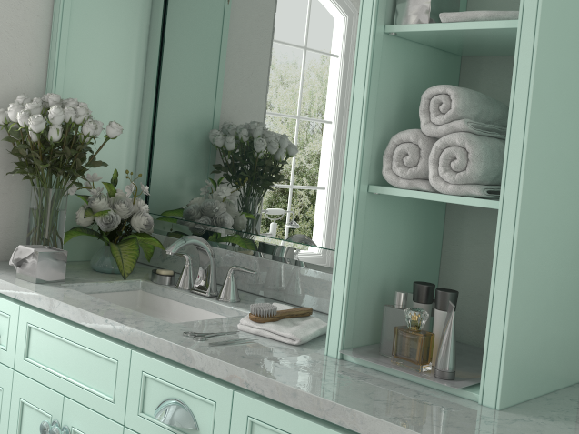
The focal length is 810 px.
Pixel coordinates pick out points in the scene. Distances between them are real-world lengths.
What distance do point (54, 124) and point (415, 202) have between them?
1.29m

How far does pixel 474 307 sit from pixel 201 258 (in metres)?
0.96

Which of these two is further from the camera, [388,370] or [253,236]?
[253,236]

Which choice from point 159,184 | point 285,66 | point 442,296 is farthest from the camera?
point 159,184

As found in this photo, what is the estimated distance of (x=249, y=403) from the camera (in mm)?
1914

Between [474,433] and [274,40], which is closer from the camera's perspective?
[474,433]

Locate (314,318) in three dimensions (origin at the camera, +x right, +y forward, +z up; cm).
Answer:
(7, 240, -30)

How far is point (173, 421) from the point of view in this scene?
205 centimetres

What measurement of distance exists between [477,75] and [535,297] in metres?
0.74

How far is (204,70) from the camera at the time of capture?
3109 millimetres

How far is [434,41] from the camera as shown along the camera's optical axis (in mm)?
2128

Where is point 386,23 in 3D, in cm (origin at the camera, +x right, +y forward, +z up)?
(25, 207, 50)

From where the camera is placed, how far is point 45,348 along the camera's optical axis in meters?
2.52

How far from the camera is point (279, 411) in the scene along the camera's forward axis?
72.8 inches

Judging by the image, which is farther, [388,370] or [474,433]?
[388,370]

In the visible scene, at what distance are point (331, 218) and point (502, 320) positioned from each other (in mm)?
971

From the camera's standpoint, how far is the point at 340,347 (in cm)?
209

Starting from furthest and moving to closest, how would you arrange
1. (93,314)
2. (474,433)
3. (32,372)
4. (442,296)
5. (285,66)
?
(285,66)
(32,372)
(93,314)
(442,296)
(474,433)

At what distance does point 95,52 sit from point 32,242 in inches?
31.9

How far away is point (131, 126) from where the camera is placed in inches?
131

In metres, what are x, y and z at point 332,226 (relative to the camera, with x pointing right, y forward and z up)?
(0.14, 2.68, -0.03)

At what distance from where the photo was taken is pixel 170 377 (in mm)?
2108

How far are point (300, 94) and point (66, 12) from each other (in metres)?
0.99
